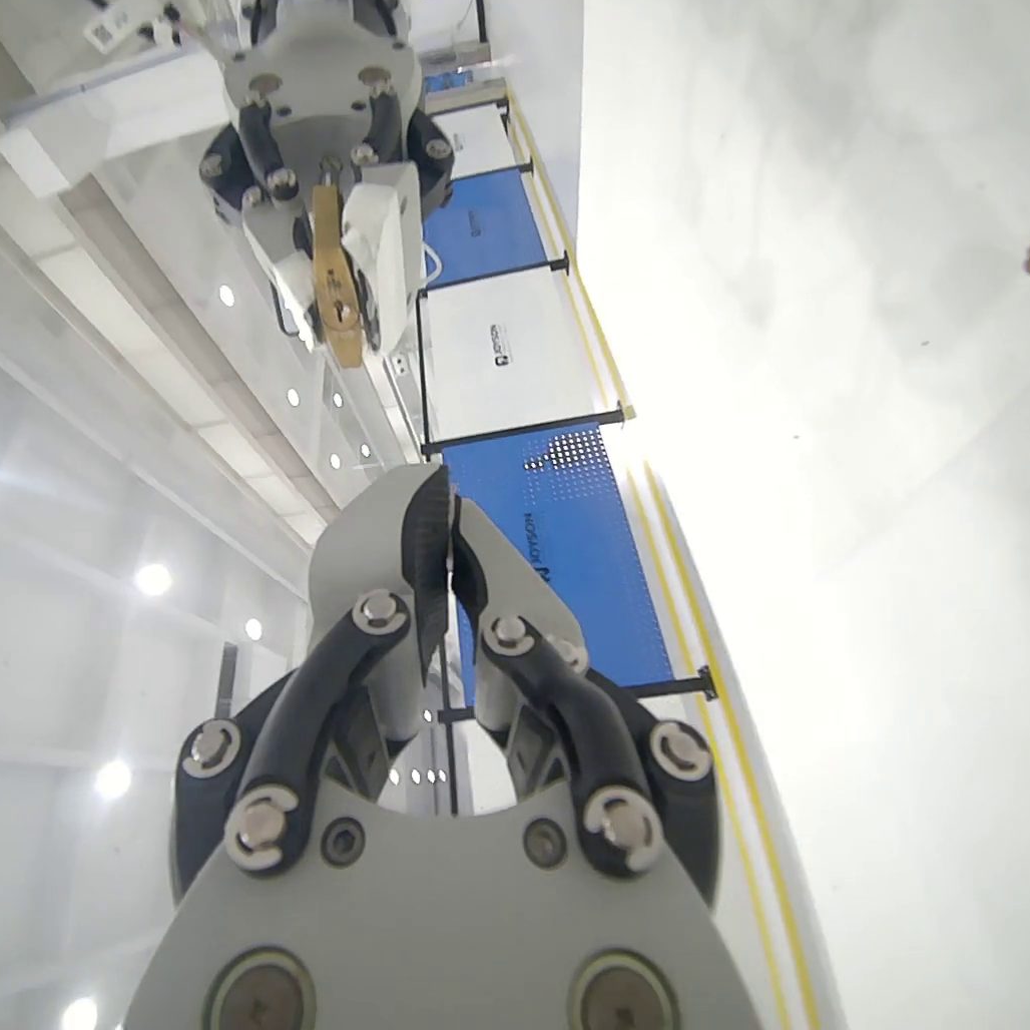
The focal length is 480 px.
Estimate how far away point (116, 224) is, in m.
3.469
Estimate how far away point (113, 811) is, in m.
2.959
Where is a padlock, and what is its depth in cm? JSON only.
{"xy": [335, 298], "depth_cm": 13.9}
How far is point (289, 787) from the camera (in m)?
0.063
